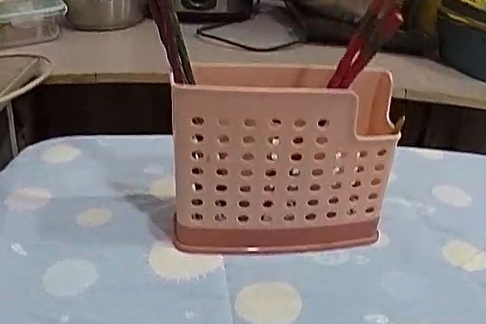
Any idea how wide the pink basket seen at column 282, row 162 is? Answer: Around 7.2 inches, I'd say.
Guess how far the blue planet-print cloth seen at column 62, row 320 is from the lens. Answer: 13.8 inches from the camera.
